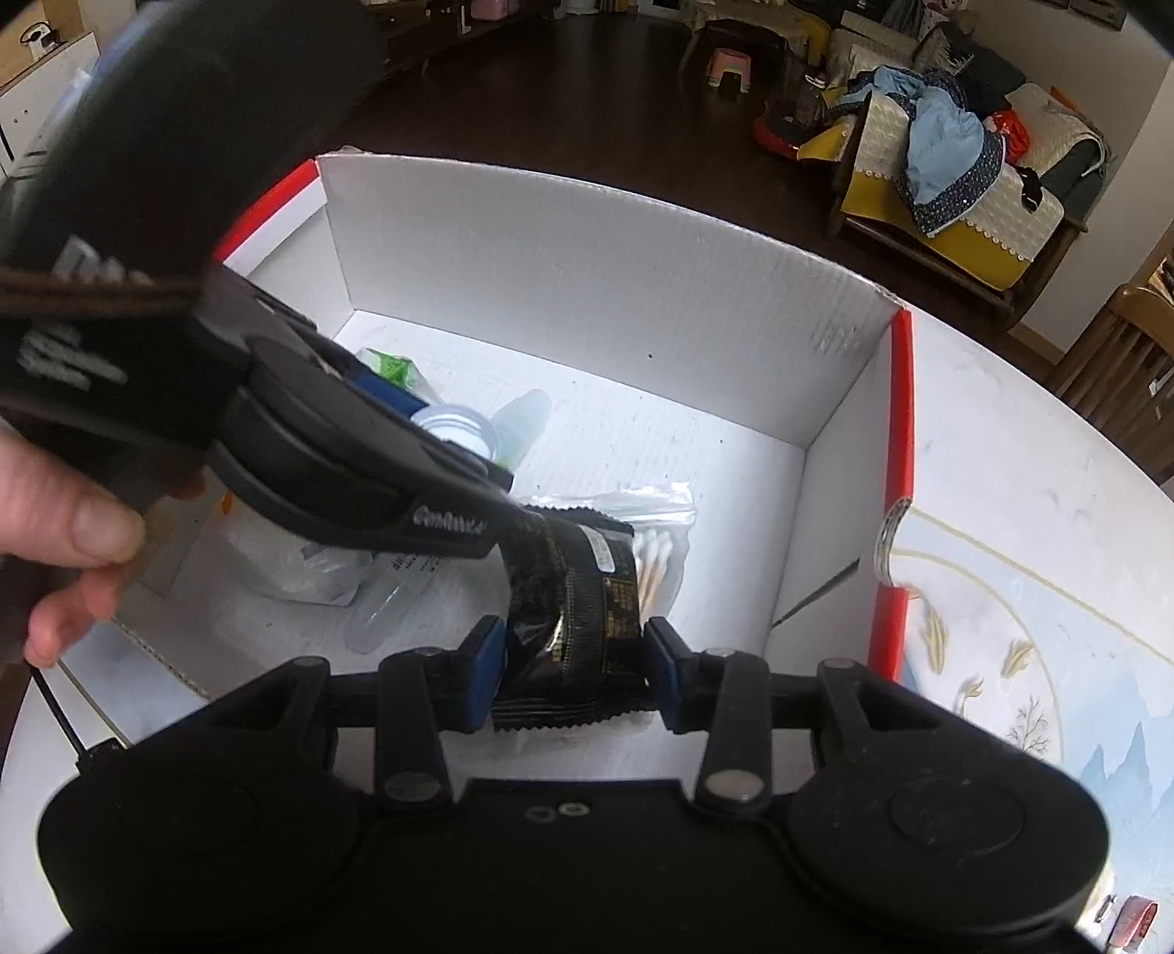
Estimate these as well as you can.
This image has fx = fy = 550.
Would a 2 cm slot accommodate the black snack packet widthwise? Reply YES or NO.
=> NO
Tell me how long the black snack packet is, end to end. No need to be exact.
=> The estimated length of the black snack packet is 6 cm.
